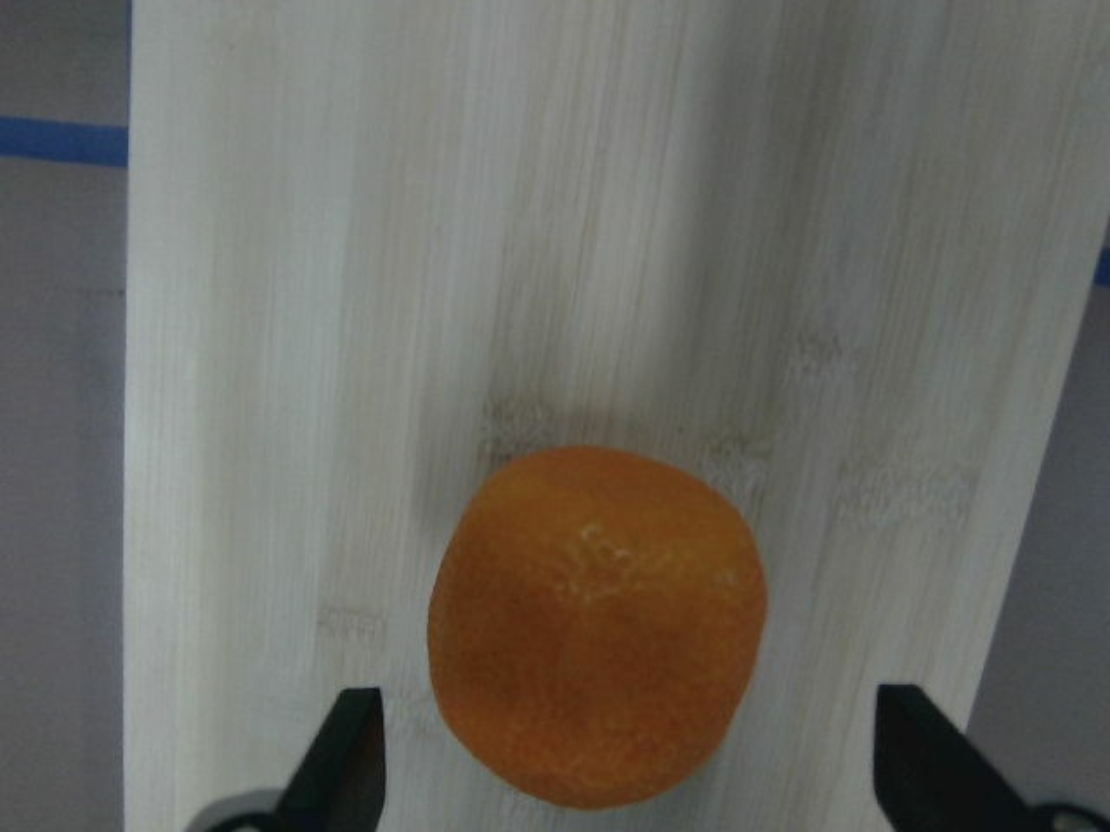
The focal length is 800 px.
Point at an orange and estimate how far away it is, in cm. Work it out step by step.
Pixel: (599, 623)
Edges: (532, 794), (653, 462)
Size in pixels = sqrt((653 - 532)**2 + (794 - 462)**2) = 353 px
Actual size ~ 7.0 cm
Depth = focal length * actual size / size in pixels = 800 * 7.0 / 353 = 15.9 cm
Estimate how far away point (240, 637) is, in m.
0.211
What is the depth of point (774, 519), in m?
0.206
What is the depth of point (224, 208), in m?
0.183
